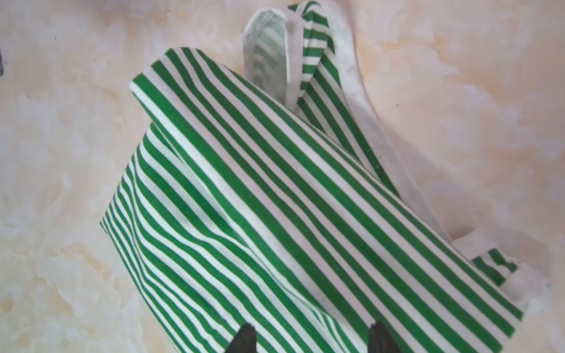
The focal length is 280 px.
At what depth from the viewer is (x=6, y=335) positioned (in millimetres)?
291

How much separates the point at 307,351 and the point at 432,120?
0.144 m

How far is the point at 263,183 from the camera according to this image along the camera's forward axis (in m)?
0.126

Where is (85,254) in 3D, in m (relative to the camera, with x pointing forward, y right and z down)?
(0.256, -0.168, 0.063)

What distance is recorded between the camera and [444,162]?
6.15 inches

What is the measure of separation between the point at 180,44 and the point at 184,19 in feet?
0.057

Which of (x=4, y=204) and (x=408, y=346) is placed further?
(x=4, y=204)

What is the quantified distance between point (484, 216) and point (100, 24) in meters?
0.318

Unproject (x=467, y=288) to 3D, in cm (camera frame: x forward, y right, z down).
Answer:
(11.9, 8.6, 4.9)

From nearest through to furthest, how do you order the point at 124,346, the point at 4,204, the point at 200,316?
the point at 200,316 < the point at 124,346 < the point at 4,204

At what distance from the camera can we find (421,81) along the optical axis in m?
0.161

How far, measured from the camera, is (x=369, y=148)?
0.170 meters

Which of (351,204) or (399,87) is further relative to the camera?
(399,87)

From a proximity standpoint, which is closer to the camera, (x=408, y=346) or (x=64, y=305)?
(x=408, y=346)

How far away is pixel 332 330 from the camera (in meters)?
0.128

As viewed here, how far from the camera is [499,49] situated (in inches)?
5.76

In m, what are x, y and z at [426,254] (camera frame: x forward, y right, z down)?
(0.123, 0.068, 0.034)

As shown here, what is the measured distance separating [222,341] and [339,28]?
19.5 centimetres

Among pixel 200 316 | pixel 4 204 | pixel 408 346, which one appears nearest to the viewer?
pixel 408 346

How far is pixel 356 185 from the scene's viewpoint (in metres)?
0.132

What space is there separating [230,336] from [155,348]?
0.329 feet

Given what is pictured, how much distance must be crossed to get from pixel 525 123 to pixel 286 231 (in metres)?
0.145

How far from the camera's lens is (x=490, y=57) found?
0.485ft
